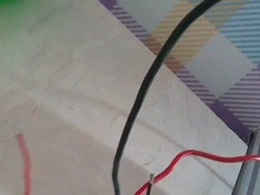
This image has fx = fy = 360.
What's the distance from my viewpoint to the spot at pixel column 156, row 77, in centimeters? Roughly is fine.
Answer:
Roughly 58 centimeters.
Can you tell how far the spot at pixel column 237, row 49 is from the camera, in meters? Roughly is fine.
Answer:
Roughly 0.66 meters.
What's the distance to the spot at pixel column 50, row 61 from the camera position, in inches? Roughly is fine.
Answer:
Roughly 18 inches.
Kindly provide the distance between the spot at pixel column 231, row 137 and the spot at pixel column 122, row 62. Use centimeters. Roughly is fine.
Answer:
Roughly 22 centimeters.
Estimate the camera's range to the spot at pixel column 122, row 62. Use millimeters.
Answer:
Roughly 552 millimeters.
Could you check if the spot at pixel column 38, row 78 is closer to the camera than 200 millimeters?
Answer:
No.
